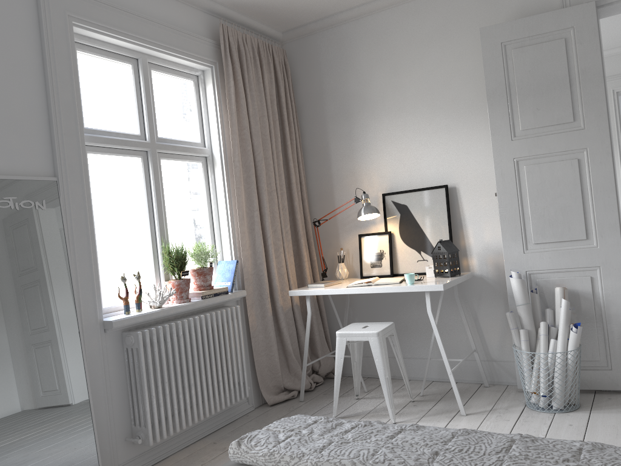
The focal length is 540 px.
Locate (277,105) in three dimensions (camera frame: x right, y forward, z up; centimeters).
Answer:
(-26, 419, 98)

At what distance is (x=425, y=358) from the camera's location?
3923 mm

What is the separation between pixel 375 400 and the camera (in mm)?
3584

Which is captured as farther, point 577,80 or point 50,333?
point 577,80

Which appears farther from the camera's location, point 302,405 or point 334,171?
point 334,171

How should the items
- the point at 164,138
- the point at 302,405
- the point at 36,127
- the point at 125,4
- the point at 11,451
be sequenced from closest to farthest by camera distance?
the point at 11,451 → the point at 36,127 → the point at 125,4 → the point at 164,138 → the point at 302,405

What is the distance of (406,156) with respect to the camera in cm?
392

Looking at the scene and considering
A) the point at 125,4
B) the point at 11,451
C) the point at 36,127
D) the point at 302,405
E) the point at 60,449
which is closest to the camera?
the point at 11,451

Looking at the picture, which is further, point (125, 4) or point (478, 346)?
point (478, 346)

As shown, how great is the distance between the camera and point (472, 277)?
12.2 ft

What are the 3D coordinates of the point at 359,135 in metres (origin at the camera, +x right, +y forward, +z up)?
(0.38, 4.11, 0.73)

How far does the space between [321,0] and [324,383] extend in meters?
2.82

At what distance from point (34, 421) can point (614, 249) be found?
10.5ft

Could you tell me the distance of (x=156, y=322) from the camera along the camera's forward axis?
3.06 m

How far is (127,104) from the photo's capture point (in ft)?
10.4

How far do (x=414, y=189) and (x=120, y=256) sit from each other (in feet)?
6.80

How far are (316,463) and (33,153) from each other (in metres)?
2.02

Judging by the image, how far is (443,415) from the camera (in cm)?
319

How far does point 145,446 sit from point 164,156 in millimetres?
1695

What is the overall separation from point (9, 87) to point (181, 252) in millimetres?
1260

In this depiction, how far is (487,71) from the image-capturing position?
11.3 feet

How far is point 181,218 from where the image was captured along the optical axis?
3469 mm

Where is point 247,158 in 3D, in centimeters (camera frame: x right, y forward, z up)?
(-44, 373, 51)
